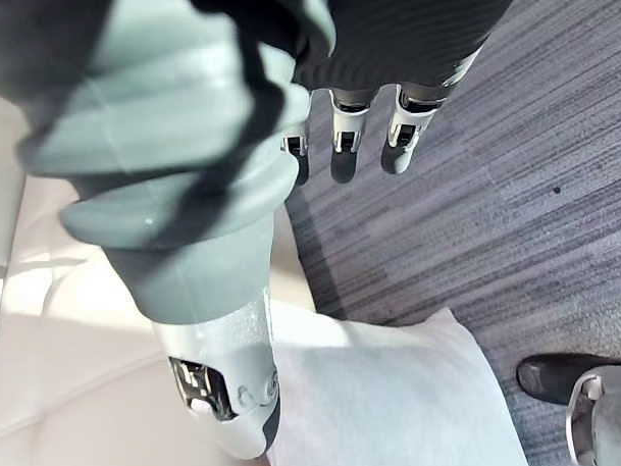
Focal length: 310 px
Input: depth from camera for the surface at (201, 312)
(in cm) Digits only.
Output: 5.7
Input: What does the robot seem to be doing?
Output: It seems to be reaching toward a white pillow-like item.
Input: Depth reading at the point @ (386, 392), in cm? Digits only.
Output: 31.9
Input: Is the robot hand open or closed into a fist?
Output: Open, fingers extended
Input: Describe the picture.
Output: A robot hand with grey and white fingers is seen up close above a white padded surface and a white pillow-like item, with a grey striped carpet beside them.
